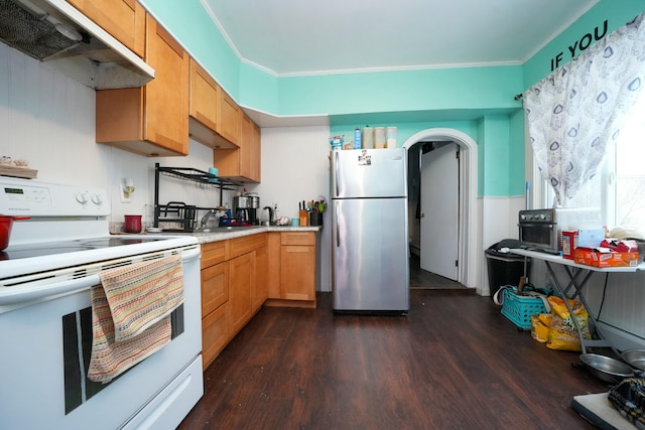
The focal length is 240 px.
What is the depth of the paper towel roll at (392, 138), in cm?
245.1
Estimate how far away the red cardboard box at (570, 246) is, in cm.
160.9
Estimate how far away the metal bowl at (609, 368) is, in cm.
142.5
